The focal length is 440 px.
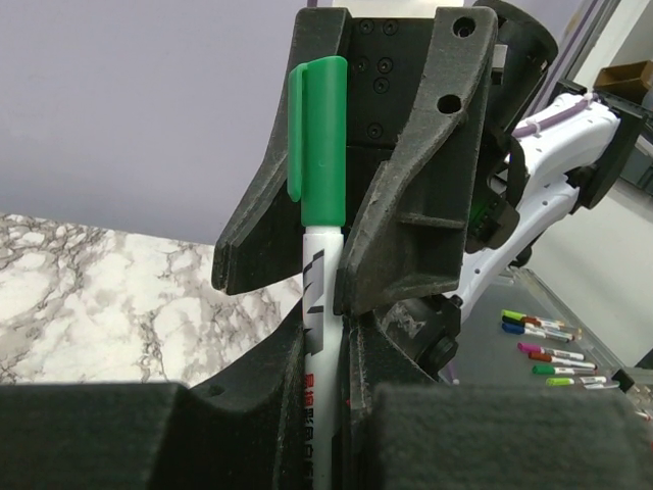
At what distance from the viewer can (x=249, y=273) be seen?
123 millimetres

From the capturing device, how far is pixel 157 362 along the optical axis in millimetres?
440

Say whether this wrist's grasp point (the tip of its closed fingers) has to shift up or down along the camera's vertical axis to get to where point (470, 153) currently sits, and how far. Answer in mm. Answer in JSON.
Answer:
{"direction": "up", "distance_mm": 52}

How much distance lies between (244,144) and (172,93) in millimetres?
109

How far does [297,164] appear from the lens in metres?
0.110

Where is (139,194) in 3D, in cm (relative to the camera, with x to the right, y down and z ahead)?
(-25.7, -6.9, 62.5)

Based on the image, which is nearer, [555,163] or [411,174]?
[411,174]

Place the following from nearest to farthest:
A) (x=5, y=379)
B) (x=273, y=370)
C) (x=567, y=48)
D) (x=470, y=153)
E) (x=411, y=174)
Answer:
(x=273, y=370)
(x=411, y=174)
(x=470, y=153)
(x=5, y=379)
(x=567, y=48)

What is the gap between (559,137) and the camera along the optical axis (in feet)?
1.228

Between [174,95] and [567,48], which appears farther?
[567,48]

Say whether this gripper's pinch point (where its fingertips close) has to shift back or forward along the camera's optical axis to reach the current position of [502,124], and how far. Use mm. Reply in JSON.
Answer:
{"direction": "forward", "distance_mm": 103}

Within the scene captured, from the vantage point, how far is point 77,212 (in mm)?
611

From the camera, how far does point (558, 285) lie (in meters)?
2.457

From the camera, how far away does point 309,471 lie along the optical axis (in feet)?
0.315

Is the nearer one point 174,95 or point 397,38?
point 397,38

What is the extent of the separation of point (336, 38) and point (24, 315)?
1.382ft

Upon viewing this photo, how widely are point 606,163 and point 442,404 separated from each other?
500 mm

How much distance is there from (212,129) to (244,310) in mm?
246

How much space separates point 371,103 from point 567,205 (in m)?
0.378

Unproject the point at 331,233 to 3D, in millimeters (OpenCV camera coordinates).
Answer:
(1, -3, 110)

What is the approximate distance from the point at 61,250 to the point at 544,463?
0.590 m

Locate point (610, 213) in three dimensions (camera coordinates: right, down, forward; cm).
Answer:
(151.1, -16.5, 225.0)

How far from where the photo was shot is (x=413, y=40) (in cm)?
16.7

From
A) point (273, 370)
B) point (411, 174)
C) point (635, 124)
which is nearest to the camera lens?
point (273, 370)

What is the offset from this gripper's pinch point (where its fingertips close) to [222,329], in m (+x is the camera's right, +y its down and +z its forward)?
(-0.119, 0.076, 0.361)

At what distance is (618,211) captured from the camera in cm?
221.6

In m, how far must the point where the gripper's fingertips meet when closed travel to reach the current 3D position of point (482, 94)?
0.089
